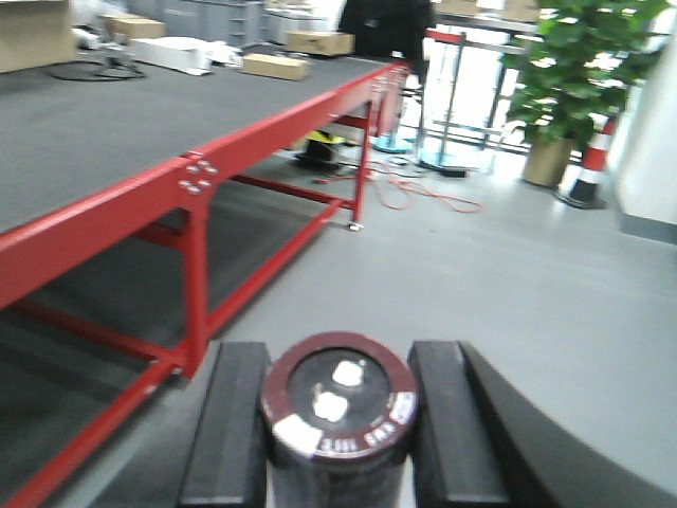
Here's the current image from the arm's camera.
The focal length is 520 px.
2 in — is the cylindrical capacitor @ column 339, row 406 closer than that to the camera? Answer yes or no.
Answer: No
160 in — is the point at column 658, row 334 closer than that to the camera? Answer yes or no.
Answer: Yes
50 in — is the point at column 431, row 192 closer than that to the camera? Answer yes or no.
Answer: No
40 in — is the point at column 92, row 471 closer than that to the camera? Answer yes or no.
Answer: No
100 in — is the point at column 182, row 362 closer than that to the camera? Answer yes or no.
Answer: Yes
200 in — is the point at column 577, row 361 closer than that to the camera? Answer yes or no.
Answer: Yes
